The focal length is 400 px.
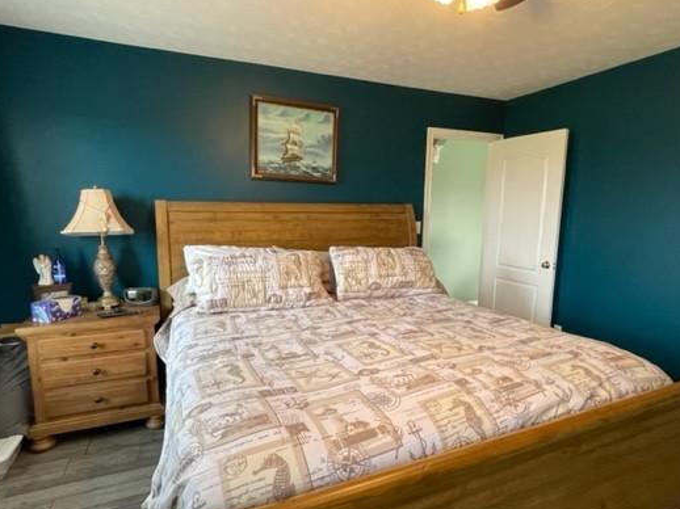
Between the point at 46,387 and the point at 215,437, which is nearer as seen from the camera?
the point at 215,437

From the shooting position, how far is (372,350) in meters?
1.70

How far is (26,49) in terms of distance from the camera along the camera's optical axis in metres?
2.46

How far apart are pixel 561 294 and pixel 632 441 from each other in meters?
2.26

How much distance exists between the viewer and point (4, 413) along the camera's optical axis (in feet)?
7.11

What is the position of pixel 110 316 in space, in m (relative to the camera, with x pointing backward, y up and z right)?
(-2.32, -0.36, -1.31)

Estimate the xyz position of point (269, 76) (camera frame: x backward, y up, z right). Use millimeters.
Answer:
(-3001, 1308, -514)

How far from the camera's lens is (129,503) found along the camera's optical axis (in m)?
1.82

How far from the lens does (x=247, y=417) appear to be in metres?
1.14

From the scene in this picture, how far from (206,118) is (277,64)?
65cm

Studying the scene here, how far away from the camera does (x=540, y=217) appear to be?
3.31m

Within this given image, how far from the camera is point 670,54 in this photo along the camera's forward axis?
2579mm

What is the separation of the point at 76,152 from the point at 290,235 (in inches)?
57.9

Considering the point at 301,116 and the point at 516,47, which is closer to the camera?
the point at 516,47

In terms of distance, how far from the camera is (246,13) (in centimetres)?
219

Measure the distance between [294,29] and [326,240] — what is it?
146cm

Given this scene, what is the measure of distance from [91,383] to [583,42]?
3.56 m

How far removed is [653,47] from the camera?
255 centimetres

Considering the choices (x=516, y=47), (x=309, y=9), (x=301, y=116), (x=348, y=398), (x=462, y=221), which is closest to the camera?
(x=348, y=398)

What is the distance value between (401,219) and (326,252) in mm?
804

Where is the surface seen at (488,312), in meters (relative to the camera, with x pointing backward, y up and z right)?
(-2.38, -0.35, 0.90)

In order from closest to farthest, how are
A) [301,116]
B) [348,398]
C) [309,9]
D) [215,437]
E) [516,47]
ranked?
[215,437] → [348,398] → [309,9] → [516,47] → [301,116]

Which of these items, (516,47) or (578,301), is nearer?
(516,47)
